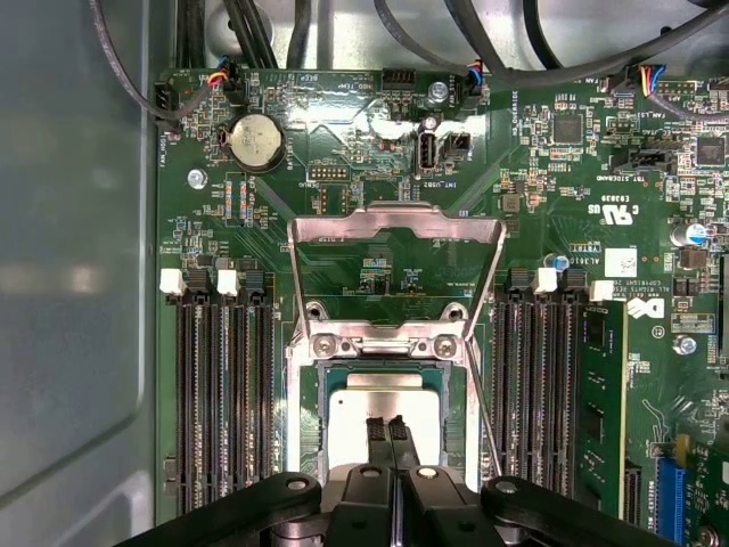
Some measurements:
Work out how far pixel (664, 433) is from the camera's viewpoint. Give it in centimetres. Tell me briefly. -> Measured from the camera, pixel (664, 433) is 18.0 cm away.
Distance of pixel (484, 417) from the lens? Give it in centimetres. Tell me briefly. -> The distance between the lens and pixel (484, 417) is 17.8 cm.
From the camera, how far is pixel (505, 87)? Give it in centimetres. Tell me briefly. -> The z-distance from the camera to pixel (505, 87) is 17.8 cm.
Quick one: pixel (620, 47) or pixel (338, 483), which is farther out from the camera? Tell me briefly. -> Out of pixel (338, 483) and pixel (620, 47), the one further from the camera is pixel (620, 47).
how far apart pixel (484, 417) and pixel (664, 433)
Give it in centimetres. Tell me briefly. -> From pixel (484, 417) to pixel (664, 433) it is 7.4 cm.
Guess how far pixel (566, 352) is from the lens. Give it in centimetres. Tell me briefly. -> From where the picture was taken, pixel (566, 352) is about 17.4 cm away.
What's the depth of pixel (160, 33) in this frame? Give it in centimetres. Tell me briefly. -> The depth of pixel (160, 33) is 17.8 cm.
